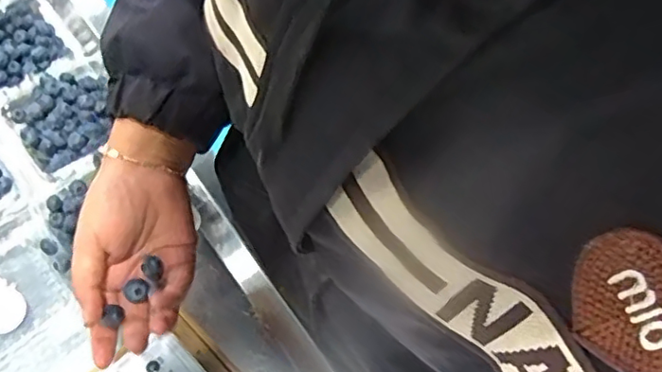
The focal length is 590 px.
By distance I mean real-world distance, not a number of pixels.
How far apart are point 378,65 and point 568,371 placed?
10.8 cm

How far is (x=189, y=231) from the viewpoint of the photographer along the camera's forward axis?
1.300 ft

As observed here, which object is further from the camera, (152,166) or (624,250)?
(152,166)

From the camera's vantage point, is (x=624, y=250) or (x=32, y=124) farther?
(x=32, y=124)

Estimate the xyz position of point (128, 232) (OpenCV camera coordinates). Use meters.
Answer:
(-0.133, 0.030, 0.371)

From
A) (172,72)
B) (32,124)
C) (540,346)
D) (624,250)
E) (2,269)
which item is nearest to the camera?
(624,250)

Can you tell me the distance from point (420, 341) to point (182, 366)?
0.868 ft

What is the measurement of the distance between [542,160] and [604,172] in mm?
14

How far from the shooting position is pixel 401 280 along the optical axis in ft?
0.69

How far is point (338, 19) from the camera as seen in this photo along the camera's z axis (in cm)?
17.9

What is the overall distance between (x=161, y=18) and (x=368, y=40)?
0.24 metres

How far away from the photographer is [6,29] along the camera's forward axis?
0.59m

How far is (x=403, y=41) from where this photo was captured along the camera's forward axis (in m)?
0.17

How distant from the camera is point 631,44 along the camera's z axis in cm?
13.4

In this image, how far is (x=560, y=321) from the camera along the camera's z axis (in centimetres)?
18.1

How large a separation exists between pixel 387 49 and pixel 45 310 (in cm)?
45.4

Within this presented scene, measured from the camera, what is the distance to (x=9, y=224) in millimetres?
524

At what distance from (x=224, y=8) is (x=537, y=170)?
0.427 feet

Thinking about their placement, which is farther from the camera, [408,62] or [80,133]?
[80,133]

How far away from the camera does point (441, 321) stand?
21.1 centimetres

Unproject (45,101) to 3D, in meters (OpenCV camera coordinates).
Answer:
(-0.277, -0.082, 0.553)

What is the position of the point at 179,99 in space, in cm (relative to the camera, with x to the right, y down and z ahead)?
(-9.7, -5.4, 37.0)

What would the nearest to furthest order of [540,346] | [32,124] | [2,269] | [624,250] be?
[624,250] < [540,346] < [2,269] < [32,124]
